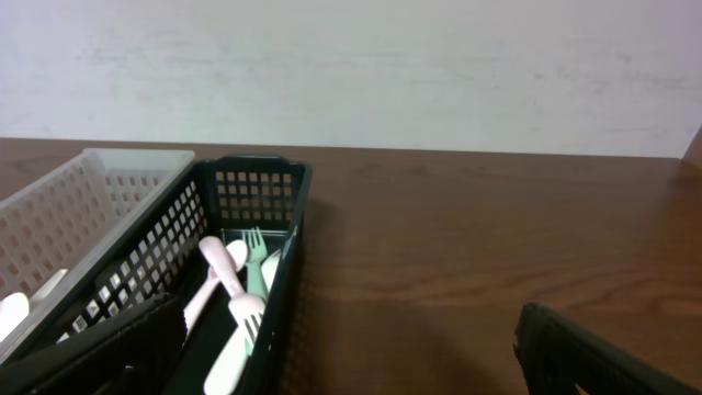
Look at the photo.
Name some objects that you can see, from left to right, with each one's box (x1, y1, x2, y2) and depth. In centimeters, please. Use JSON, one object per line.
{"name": "white plastic basket", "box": [0, 149, 194, 300], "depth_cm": 33.8}
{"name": "black plastic basket", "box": [7, 156, 312, 394], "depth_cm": 39.2}
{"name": "green plastic fork", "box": [244, 227, 268, 302], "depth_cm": 35.3}

